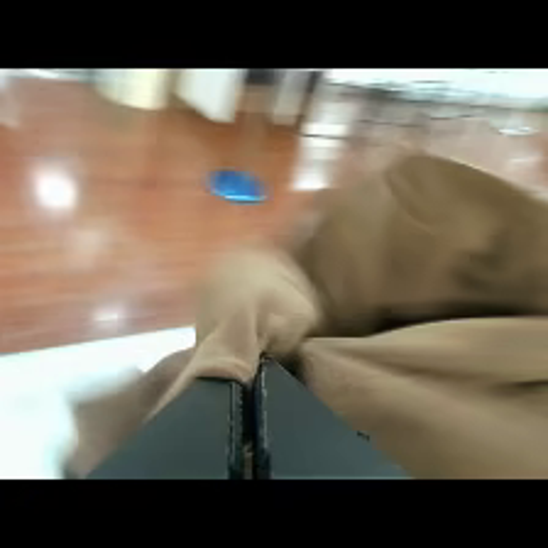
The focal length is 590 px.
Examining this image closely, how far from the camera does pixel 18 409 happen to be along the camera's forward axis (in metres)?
0.722

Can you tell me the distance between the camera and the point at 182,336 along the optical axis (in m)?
0.870

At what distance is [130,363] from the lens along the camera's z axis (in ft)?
2.654

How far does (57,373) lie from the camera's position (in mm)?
768

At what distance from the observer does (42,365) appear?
76.8 cm

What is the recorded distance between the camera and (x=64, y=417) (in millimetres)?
728
